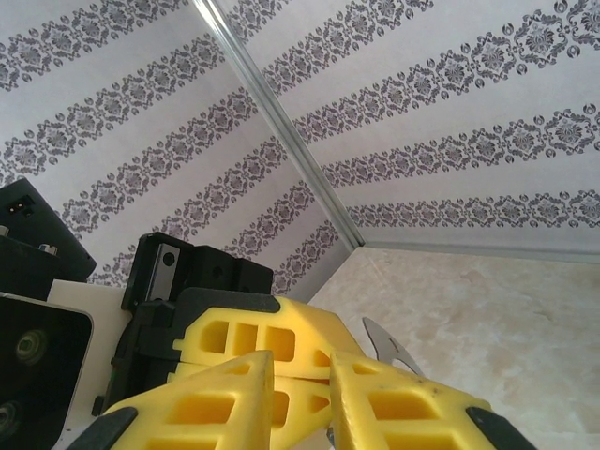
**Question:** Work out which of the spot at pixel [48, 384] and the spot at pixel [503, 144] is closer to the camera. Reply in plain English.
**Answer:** The spot at pixel [48, 384] is closer.

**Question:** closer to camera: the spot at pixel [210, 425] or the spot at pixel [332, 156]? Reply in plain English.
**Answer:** The nearer one is the spot at pixel [210, 425].

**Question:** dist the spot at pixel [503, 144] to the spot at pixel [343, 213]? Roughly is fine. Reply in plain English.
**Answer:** Roughly 48 centimeters in a straight line.

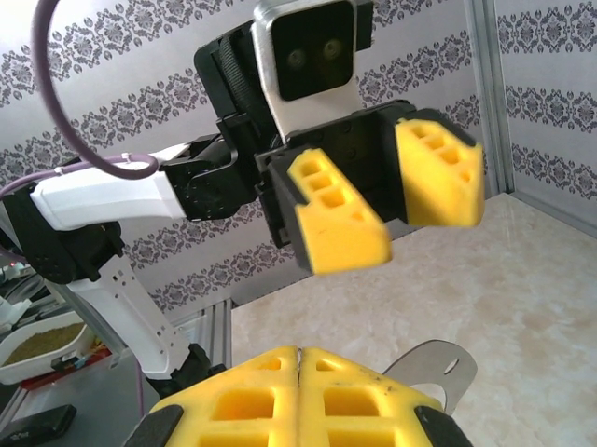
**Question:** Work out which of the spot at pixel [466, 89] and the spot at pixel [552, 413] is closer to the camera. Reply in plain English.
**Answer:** The spot at pixel [552, 413] is closer.

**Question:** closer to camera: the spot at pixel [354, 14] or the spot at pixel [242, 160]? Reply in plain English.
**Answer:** The nearer one is the spot at pixel [354, 14].

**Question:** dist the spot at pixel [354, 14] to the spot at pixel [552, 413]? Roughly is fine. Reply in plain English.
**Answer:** Roughly 51 centimeters in a straight line.

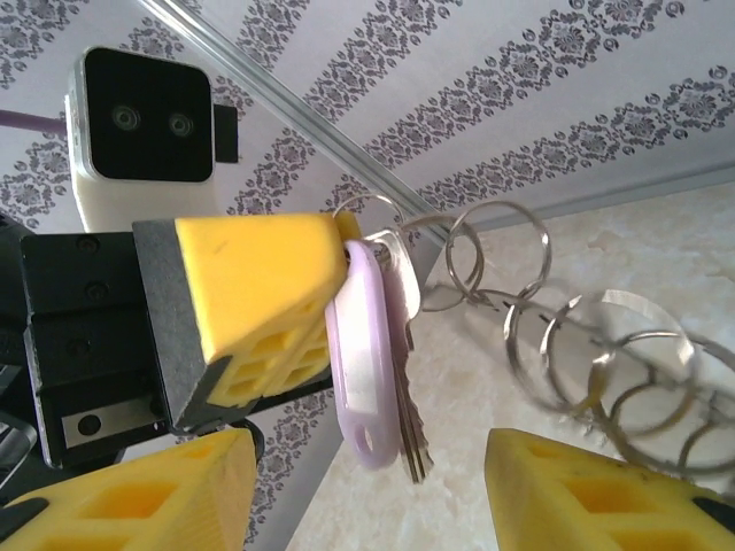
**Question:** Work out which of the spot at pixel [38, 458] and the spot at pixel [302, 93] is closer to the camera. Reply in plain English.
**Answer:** The spot at pixel [38, 458] is closer.

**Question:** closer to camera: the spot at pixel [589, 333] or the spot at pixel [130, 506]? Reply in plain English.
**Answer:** The nearer one is the spot at pixel [130, 506].

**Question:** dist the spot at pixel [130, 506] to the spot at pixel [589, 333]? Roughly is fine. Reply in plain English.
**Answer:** Roughly 50 centimeters in a straight line.

